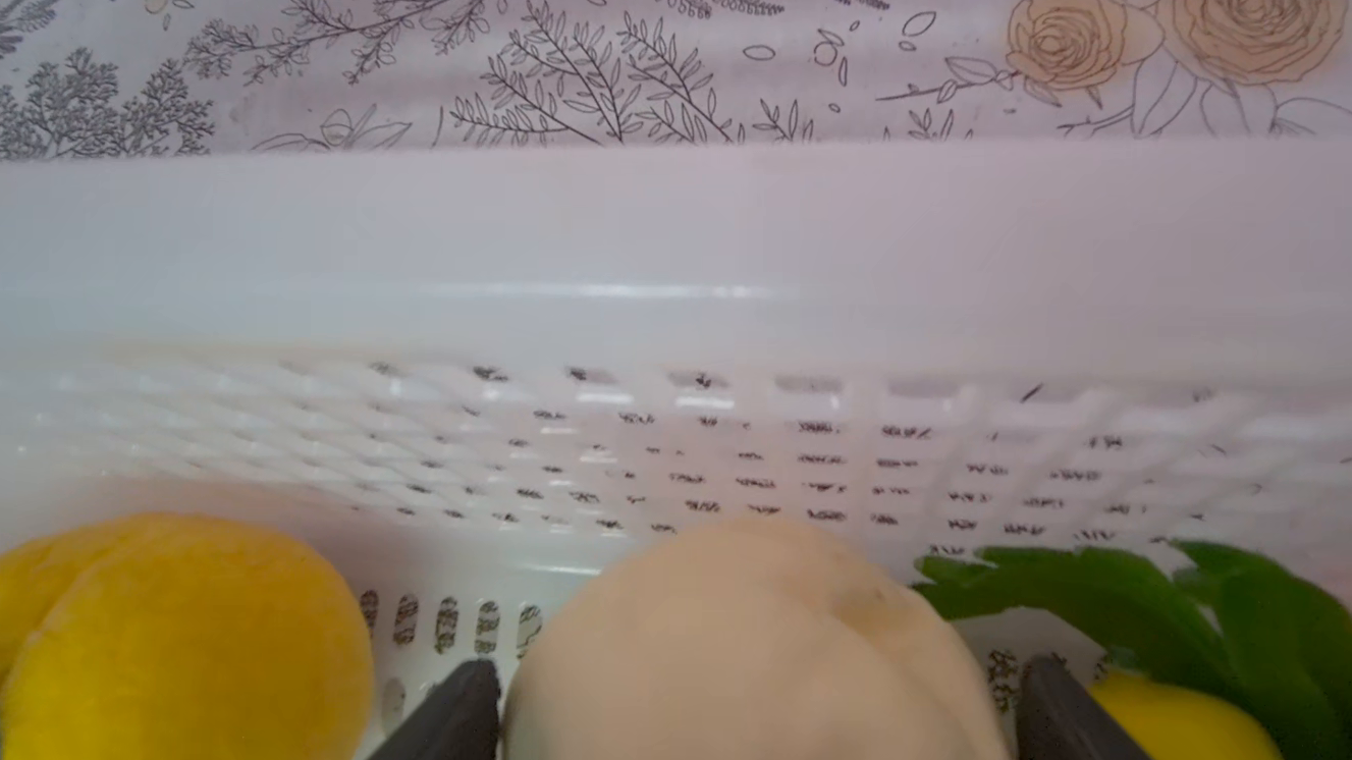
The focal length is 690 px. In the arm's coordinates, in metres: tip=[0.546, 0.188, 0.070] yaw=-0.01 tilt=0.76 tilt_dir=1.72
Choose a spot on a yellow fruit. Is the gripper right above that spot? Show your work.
Yellow fruit: at (159, 645)
Spot straight below the gripper: (749, 705)
Offset right in the picture ≈ -0.088 m
Offset up in the picture ≈ 0.006 m
Picture right, in the arm's axes = (cos(yaw), sin(yaw)) = (cos(-0.01), sin(-0.01)) = (1.000, -0.010)
Picture up, in the arm's axes = (-sin(yaw), cos(yaw)) = (0.010, 1.000)
Move = offset right · picture right + offset up · picture up = -0.088 · (1.000, -0.010) + 0.006 · (0.010, 1.000) = (-0.088, 0.007) m
New position = tip + move = (0.546, 0.188) + (-0.088, 0.007) = (0.458, 0.195) m
Length of the move = √((-0.088)² + 0.007²) = 0.088 m
Lined up (within 0.02 m)? 0.088 ≥ 0.02, so no
